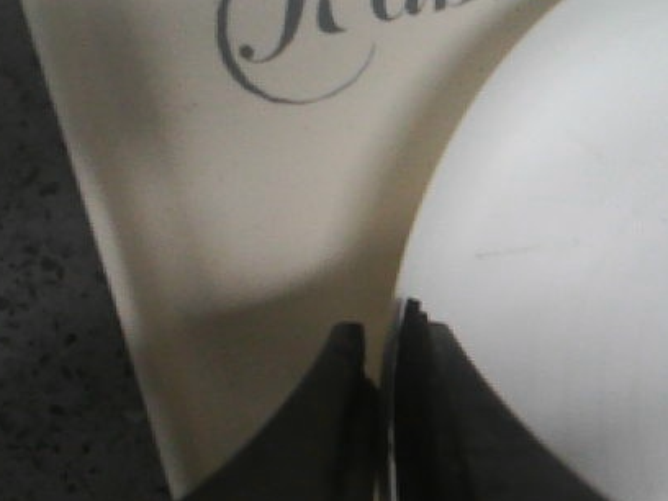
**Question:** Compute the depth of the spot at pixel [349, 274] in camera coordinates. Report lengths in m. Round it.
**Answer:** 0.15m

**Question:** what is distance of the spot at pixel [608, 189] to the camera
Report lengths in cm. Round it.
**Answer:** 16cm

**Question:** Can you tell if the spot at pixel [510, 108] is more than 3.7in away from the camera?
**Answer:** yes

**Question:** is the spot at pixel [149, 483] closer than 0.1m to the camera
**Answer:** no

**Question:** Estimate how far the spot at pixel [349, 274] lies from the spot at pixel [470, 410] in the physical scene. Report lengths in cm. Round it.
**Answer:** 6cm

